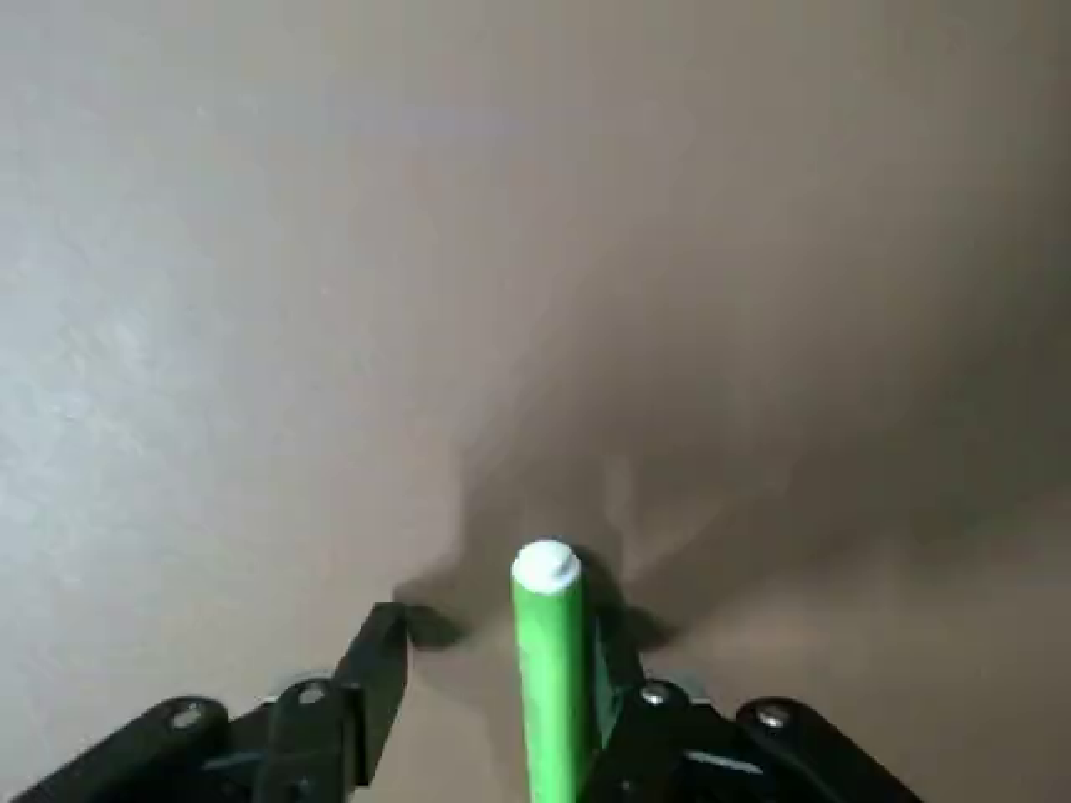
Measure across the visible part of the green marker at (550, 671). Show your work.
Actual size: about 1.5 cm
Edges: (520, 673), (584, 670)
Apparent size = sqrt((584 - 520)^2 + (673 - 670)^2) = 64 px
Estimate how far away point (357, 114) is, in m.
0.118
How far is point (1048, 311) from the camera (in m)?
0.129
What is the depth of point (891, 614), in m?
0.153
